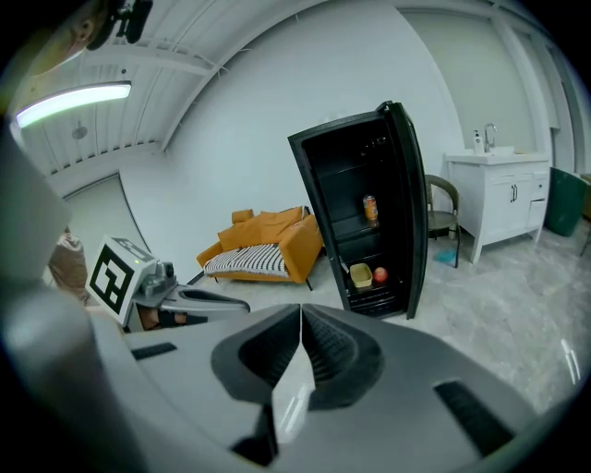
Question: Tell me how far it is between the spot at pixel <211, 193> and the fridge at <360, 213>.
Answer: 217.3 cm

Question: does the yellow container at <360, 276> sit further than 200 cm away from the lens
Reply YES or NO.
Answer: NO

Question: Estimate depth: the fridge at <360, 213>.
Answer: 78.6 cm

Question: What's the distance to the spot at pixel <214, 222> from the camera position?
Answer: 215.4 cm

